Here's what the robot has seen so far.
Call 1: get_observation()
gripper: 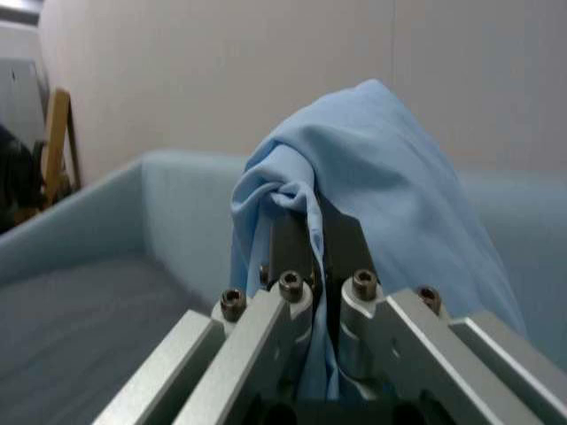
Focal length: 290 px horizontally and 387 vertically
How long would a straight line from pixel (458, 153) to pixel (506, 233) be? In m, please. 0.184 meters
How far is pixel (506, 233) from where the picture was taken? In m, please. 0.389 meters
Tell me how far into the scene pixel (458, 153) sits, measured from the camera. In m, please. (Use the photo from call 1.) 0.538 meters
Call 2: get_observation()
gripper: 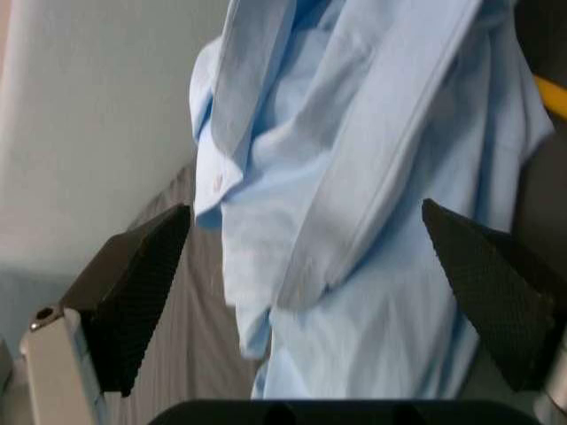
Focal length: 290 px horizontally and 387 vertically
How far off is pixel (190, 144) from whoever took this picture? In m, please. 0.714 meters
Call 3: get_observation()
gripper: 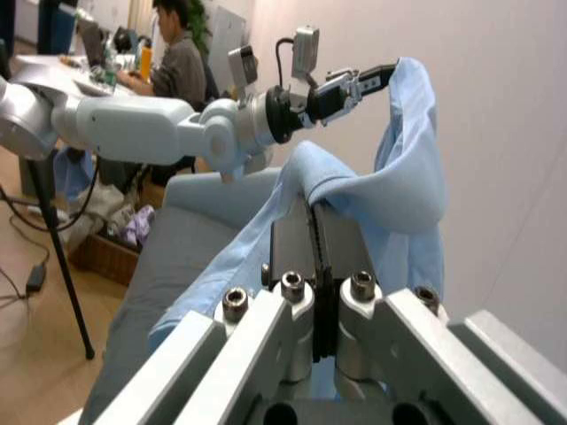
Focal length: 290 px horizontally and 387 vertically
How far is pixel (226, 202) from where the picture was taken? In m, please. 1.670 meters
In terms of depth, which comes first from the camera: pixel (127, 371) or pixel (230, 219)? pixel (127, 371)
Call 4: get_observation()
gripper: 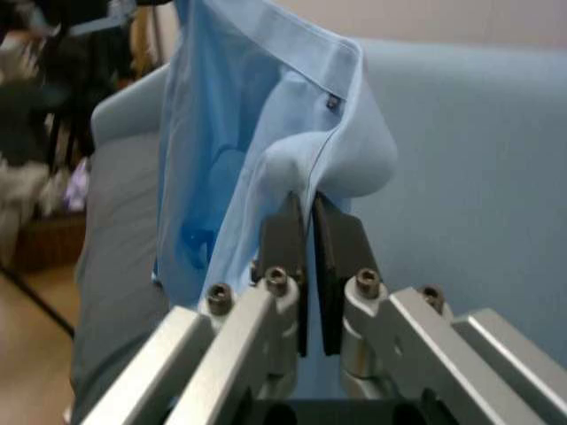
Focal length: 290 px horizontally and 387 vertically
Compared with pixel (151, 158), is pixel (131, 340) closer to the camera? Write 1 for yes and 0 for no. 1
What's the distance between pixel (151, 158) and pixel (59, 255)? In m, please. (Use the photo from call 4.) 0.692 meters
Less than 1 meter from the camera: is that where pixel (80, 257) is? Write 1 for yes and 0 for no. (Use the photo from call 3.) 0
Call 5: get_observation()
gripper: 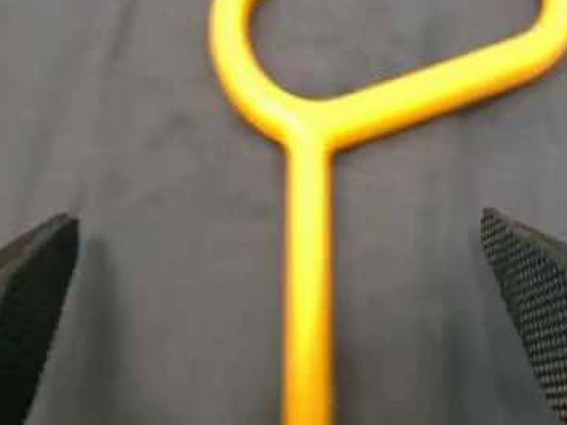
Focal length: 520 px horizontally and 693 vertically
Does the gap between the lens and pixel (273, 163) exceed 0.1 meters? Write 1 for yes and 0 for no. 1
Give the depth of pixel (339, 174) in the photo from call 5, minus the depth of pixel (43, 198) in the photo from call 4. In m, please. -1.113 meters
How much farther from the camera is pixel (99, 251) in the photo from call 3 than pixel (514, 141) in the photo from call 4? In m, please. 1.164 meters
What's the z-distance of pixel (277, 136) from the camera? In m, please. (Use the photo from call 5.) 0.147 meters
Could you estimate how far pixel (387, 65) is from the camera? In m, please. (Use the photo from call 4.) 0.574 meters
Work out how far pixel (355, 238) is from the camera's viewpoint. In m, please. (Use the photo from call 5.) 0.145 meters
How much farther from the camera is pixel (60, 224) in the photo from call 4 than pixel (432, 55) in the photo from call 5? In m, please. 1.139 meters
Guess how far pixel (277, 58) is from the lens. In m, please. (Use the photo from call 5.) 0.161 meters
